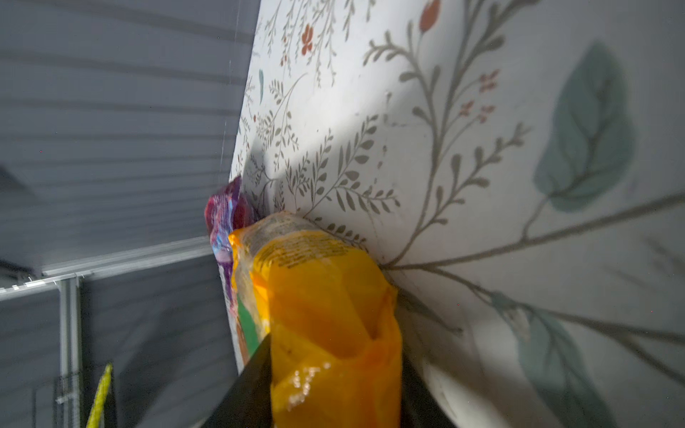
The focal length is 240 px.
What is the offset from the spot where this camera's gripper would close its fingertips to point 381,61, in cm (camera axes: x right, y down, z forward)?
(2.1, -10.5, 0.1)

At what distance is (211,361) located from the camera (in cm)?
73.8

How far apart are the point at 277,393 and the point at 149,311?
867 mm

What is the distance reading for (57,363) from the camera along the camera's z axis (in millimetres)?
596

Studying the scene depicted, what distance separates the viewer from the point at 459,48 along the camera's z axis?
0.07m

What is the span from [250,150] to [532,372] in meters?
0.28

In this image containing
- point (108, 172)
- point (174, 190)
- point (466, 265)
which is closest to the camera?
point (466, 265)

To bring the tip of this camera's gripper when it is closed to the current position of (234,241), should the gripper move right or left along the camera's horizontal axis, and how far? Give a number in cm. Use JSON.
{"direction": "left", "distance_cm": 6.0}

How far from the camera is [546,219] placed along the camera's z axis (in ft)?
0.19

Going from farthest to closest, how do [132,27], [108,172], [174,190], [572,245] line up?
1. [174,190]
2. [108,172]
3. [132,27]
4. [572,245]

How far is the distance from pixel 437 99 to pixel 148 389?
927mm

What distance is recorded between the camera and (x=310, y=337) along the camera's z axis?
6.6cm

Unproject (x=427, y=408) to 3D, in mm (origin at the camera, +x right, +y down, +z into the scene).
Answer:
(25, 47, 60)

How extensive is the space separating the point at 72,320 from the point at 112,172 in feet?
1.69

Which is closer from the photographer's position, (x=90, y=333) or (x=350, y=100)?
(x=350, y=100)

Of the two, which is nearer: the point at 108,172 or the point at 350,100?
the point at 350,100

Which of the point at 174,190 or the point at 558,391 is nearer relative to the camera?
the point at 558,391

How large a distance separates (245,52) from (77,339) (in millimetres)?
807

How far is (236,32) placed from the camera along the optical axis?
10.06 inches

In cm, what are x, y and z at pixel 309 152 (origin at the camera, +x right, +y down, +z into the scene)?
(-1.3, -3.4, 15.7)

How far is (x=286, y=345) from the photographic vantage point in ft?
0.22

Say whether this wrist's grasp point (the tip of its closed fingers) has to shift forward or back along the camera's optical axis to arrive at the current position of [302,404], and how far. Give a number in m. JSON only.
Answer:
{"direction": "back", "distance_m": 0.034}

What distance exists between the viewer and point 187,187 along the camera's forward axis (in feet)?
1.64

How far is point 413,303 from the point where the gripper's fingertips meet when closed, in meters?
0.04

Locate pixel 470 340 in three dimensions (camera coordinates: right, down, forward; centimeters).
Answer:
(4.6, 4.1, 7.9)

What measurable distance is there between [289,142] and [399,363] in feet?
0.50

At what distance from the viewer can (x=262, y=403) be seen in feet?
0.20
